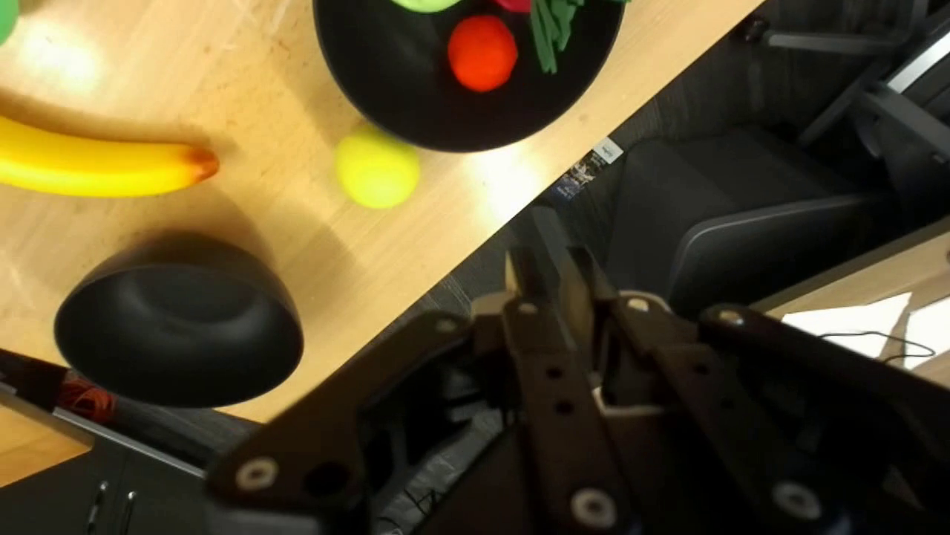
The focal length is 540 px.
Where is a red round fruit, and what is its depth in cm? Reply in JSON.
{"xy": [482, 53], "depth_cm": 33.2}
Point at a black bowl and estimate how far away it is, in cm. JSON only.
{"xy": [444, 130], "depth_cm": 35.2}
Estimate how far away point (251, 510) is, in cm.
7.3
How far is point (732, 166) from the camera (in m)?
1.352
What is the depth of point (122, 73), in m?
0.339
